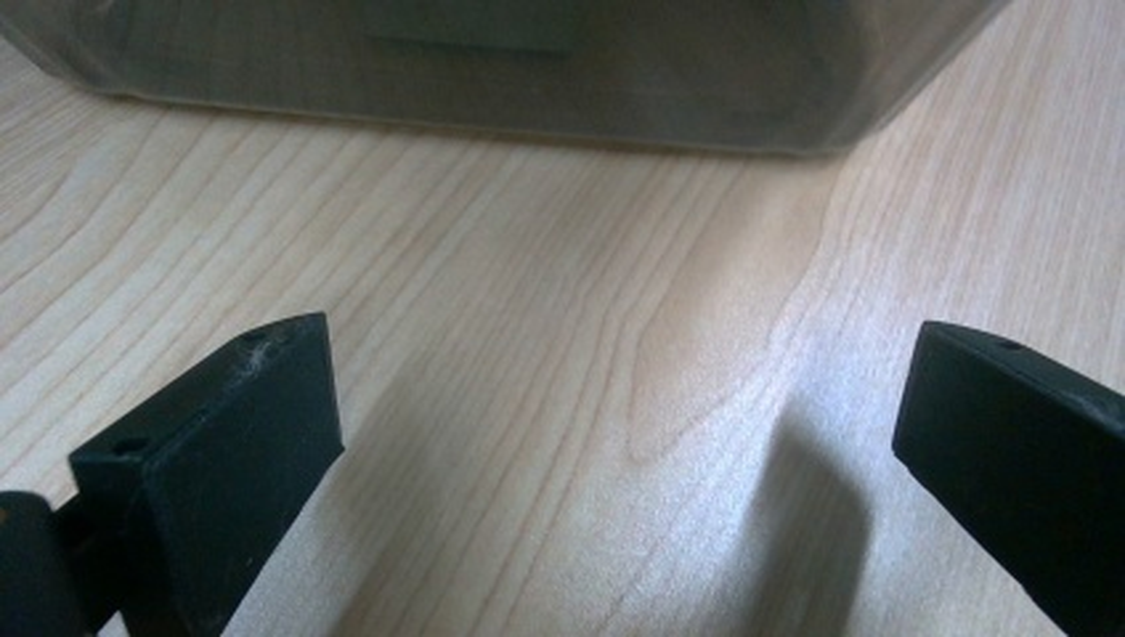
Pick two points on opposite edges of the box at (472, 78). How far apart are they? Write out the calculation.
Physical span ≈ 18.2 cm
Opposite edges: (62, 78), (932, 78)
Span in pixels = 932 - 62 = 870 px
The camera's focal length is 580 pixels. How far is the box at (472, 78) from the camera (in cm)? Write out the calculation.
Distance = focal length * physical span / span in pixels = 580 * 18.2 / 870 = 12.1 cm
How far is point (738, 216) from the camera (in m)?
0.126
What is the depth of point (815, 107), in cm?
11.7
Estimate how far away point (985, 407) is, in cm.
7.2
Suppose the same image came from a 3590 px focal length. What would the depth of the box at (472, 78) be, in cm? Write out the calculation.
Distance = focal length * physical span / span in pixels = 3590 * 18.2 / 870 = 75.1 cm
